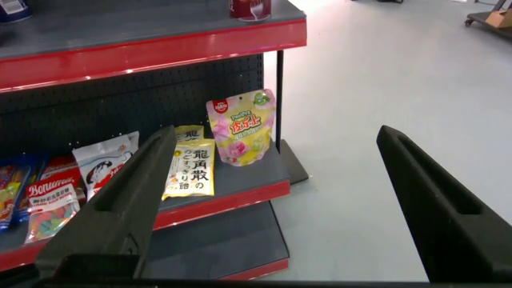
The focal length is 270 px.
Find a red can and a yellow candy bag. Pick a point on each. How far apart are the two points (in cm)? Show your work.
Red can: pixel (260, 11), depth ≈ 39.1 cm
Yellow candy bag: pixel (241, 114), depth ≈ 65.8 cm
Gap in the image plane ≈ 13.0 cm
Depth gap = 65.8 - 39.1 = 26.7 cm
Total distance = sqrt(gap in the image plane^2 + depth gap^2) = sqrt(13.0^2 + 26.7^2) = 29.7 cm
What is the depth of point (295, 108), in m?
1.860
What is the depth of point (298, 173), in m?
1.406
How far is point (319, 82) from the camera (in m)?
2.076
